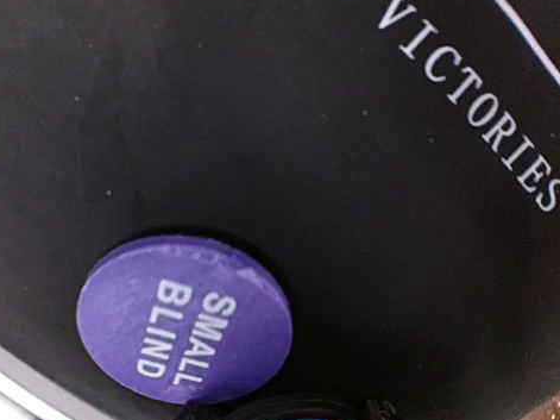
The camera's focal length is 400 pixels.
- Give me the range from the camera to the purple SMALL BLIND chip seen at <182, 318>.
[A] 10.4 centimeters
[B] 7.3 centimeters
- B
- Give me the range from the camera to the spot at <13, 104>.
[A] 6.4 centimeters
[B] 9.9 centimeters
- A
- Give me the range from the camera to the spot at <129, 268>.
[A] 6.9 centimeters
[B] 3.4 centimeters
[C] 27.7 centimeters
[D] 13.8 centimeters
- A
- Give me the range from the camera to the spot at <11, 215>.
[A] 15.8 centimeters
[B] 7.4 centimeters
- B
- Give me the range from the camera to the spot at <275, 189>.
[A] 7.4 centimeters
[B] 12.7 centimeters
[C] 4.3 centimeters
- A
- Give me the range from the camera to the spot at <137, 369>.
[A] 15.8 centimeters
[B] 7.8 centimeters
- B
